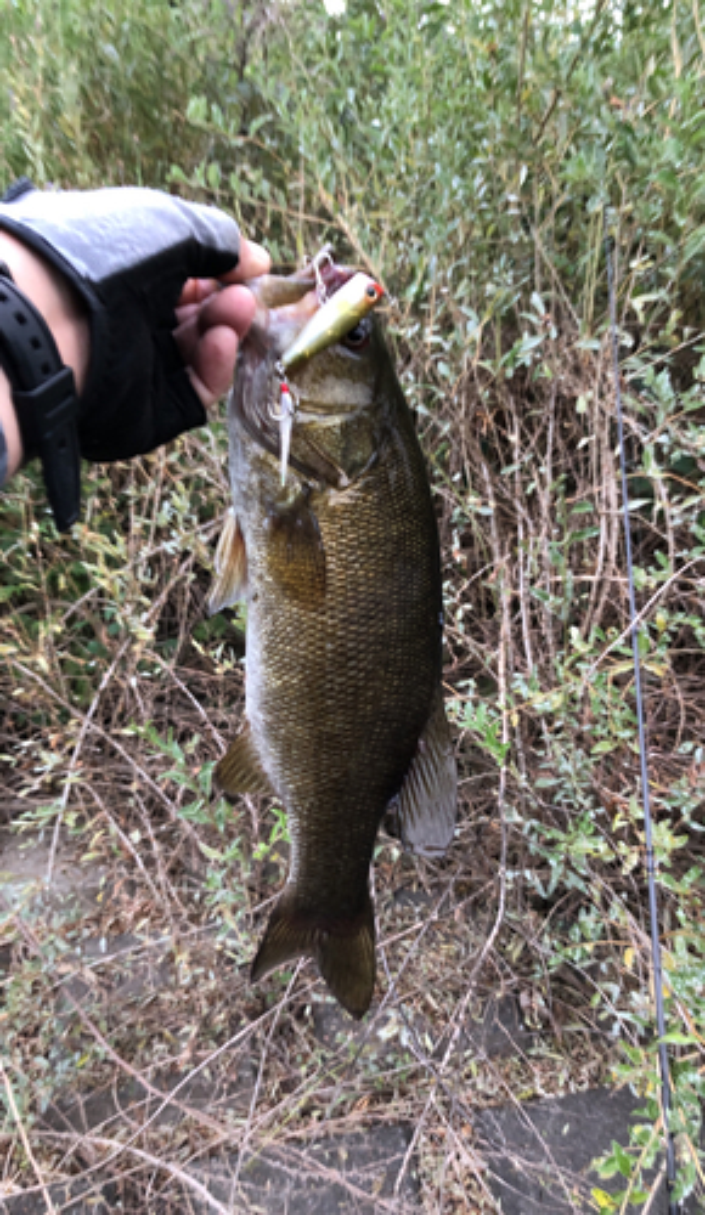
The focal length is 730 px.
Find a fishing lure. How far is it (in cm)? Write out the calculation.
Location: (334, 319)
Endpoints: (283, 368), (378, 283)
Span in the image = √((378 − 283)² + (368 − 283)²) = 127 px
True span ≈ 5.3 cm
Depth = focal length × true span / span in the image = 730 × 5.3 / 127 = 30.5 cm
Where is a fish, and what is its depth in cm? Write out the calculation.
Location: (334, 625)
Endpoints: (312, 268), (348, 1012)
Span in the image = √((348 − 312)² + (1012 − 268)²) = 745 px
True span ≈ 36.8 cm
Depth = focal length × true span / span in the image = 730 × 36.8 / 745 = 36.1 cm
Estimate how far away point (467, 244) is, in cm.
52.8
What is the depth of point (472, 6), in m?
0.474
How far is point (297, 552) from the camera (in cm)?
35.5
